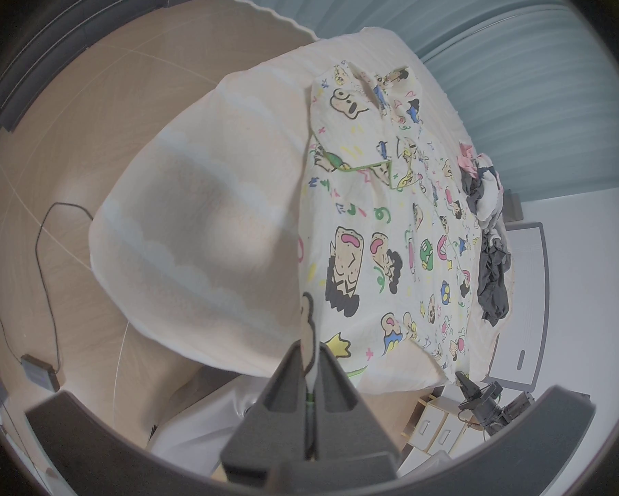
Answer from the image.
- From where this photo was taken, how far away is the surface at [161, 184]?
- 10.4 cm.
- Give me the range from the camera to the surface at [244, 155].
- 13.3 cm.
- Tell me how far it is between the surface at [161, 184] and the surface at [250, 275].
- 9.7 cm.
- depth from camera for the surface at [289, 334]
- 13.7 cm.
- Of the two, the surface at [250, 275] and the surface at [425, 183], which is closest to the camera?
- The surface at [250, 275].
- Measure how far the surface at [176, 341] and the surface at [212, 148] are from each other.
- 16.2 cm.
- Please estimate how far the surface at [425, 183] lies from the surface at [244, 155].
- 28.5 cm.
